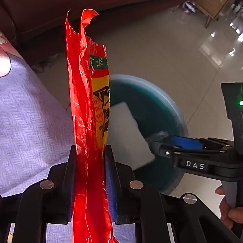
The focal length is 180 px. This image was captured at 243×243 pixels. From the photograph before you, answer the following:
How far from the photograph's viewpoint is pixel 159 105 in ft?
1.186

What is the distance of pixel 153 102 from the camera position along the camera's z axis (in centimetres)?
36.5

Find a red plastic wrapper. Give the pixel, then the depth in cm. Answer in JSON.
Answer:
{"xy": [91, 104], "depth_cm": 10.3}

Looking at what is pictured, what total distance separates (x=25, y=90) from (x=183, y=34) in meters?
1.453

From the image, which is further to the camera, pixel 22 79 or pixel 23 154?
pixel 22 79

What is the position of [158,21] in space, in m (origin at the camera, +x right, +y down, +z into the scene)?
(0.331, -0.778, 1.245)

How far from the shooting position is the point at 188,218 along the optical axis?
0.204 feet

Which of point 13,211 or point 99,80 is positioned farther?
point 99,80

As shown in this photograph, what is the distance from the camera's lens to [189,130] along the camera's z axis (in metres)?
0.918

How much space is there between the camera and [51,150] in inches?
6.72

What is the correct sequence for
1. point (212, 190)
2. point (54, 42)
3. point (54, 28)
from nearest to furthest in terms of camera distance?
point (54, 28) < point (54, 42) < point (212, 190)

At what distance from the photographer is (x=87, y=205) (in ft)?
0.343

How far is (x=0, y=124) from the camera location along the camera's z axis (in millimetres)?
161

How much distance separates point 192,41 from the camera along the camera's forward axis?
131.3cm

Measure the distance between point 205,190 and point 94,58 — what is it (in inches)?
37.21

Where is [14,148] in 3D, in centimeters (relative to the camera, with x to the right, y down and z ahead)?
(-10.8, 3.0, 15.9)

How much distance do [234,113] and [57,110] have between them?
19.9 cm

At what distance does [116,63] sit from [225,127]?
0.812 m
